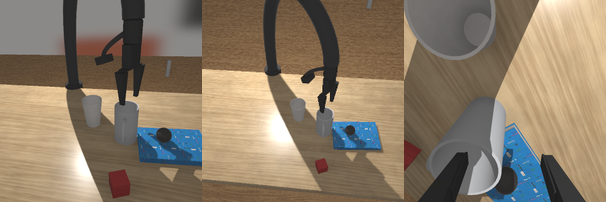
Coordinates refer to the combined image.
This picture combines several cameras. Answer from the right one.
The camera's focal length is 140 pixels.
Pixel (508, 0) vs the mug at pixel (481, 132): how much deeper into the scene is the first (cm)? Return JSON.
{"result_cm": 4.6}
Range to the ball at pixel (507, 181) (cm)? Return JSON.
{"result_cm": 21.5}
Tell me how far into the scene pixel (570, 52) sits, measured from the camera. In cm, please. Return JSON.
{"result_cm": 19.4}
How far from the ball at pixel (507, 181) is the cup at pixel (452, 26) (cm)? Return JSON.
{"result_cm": 23.2}
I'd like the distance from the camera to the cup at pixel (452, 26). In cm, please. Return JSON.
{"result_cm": 15.8}
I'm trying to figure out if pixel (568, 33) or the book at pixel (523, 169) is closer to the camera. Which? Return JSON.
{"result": "pixel (568, 33)"}
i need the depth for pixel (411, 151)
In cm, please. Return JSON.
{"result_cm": 25.4}
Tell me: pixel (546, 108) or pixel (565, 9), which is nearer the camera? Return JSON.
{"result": "pixel (565, 9)"}
